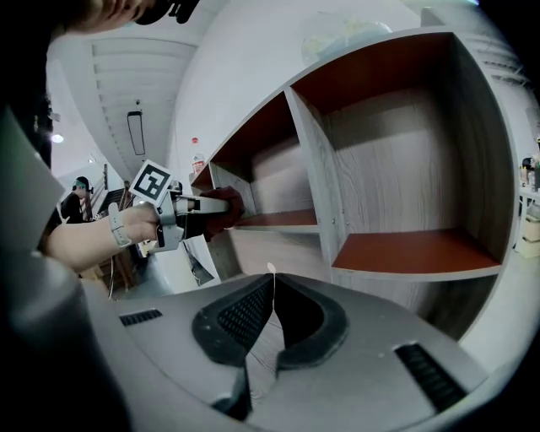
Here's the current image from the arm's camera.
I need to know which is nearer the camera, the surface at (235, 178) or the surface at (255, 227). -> the surface at (255, 227)
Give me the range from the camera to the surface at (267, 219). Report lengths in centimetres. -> ~31.5 centimeters
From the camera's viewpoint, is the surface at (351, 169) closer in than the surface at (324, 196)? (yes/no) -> no
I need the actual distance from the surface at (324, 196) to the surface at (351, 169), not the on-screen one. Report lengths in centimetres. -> ~12.5 centimeters
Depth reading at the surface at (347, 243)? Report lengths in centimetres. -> ~22.3 centimeters
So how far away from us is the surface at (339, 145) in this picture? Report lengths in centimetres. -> ~23.2 centimeters
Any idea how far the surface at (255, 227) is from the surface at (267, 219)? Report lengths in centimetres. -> ~5.0 centimeters
